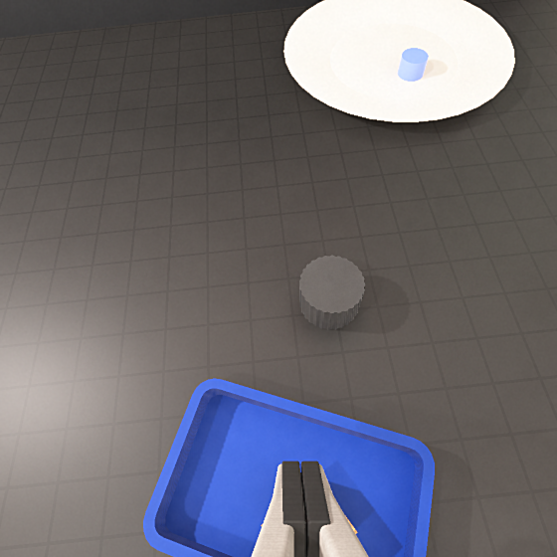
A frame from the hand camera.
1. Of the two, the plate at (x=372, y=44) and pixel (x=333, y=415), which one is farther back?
Of the plate at (x=372, y=44) and pixel (x=333, y=415), the more distant from the viewpoint is the plate at (x=372, y=44).
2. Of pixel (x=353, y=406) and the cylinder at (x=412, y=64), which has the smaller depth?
Between pixel (x=353, y=406) and the cylinder at (x=412, y=64), the one that comes first in depth is pixel (x=353, y=406).
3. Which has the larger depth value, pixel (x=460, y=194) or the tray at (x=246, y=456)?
Out of pixel (x=460, y=194) and the tray at (x=246, y=456), the one further from the camera is pixel (x=460, y=194).
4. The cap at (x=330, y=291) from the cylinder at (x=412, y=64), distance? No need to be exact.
The cap at (x=330, y=291) and the cylinder at (x=412, y=64) sit about 29cm from each other.
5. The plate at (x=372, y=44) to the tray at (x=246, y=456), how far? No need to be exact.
Taking depth into account, the plate at (x=372, y=44) and the tray at (x=246, y=456) are 46cm apart.
